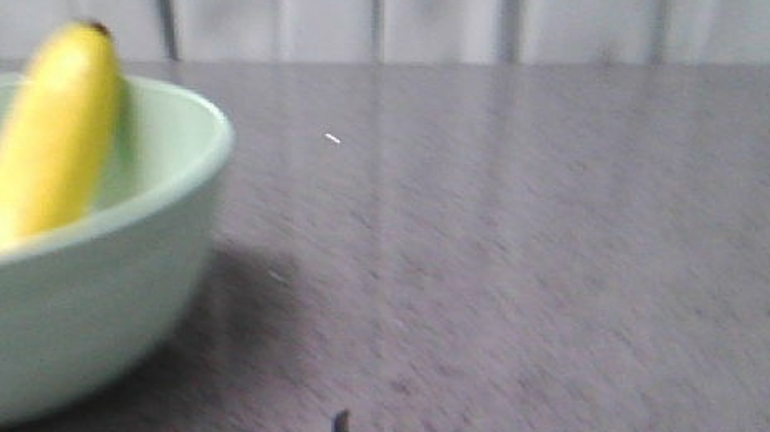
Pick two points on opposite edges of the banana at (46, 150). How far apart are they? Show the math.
Physical size ~ 4.4 cm
Opposite edges: (0, 130), (100, 174)
Apparent size = sqrt((100 - 0)**2 + (174 - 130)**2) = 109 px
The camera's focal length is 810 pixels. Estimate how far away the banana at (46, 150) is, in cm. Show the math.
Distance from the camera = focal length * physical size / apparent size = 810 * 4.4 / 109 = 32.7 cm
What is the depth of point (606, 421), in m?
0.296
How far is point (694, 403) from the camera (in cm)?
30.3
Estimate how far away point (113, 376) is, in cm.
29.0
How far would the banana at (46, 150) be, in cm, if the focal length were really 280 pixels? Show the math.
Distance from the camera = focal length * physical size / apparent size = 280 * 4.4 / 109 = 11.3 cm
